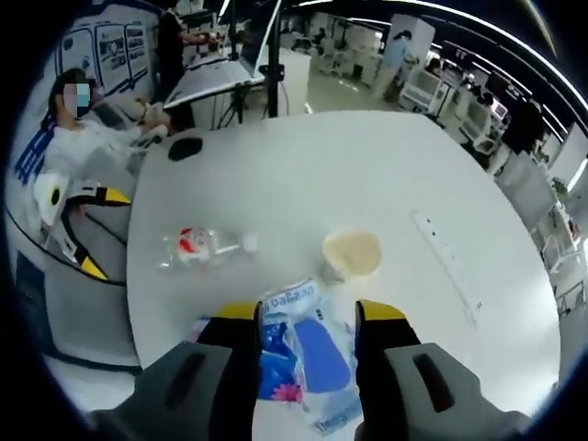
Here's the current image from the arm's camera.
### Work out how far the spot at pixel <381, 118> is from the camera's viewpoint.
64.1 cm

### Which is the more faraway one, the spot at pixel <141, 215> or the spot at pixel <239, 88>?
the spot at pixel <239, 88>

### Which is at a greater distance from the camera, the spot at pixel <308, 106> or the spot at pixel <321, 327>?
the spot at pixel <308, 106>

